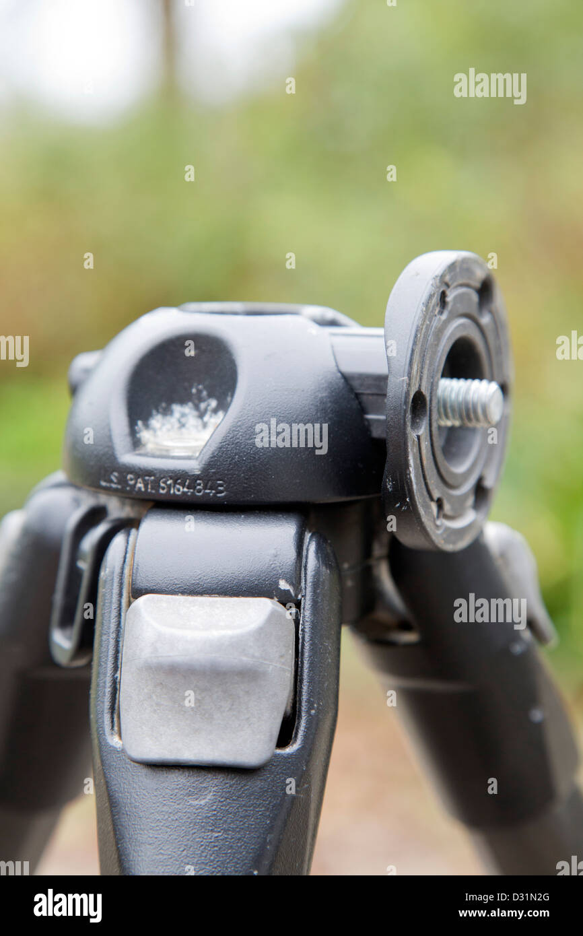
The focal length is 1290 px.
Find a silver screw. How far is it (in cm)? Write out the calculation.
Location: (469, 403)
Endpoints: (437, 400), (503, 405)
Size in the image = √((503 - 437)² + (405 - 400)²) = 66 px
Physical size ≈ 1.3 cm
Distance = focal length · physical size / size in the image = 1290 · 1.3 / 66 = 25.4 cm
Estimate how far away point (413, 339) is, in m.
0.238
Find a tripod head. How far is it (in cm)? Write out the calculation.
Location: (308, 405)
Endpoints: (69, 424), (506, 394)
Size in the image = √((506 - 69)² + (424 - 394)²) = 438 px
Physical size ≈ 8.8 cm
Distance = focal length · physical size / size in the image = 1290 · 8.8 / 438 = 25.9 cm
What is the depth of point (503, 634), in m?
0.310
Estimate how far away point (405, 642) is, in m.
0.313
